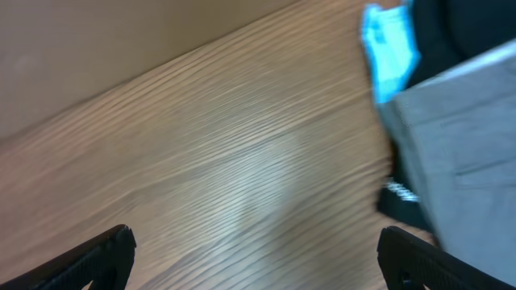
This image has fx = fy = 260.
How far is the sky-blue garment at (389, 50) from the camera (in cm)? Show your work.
Physical size ≈ 6.1 cm
Opposite edges: (367, 55), (415, 45)
Size in pixels = √((415 - 367)² + (55 - 45)²) = 49 px
Distance from the camera = focal length × physical size / size in pixels = 260 × 6.1 / 49 = 32.4 cm
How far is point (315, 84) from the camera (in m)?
0.352
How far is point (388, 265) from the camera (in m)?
0.089
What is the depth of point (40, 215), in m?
0.343
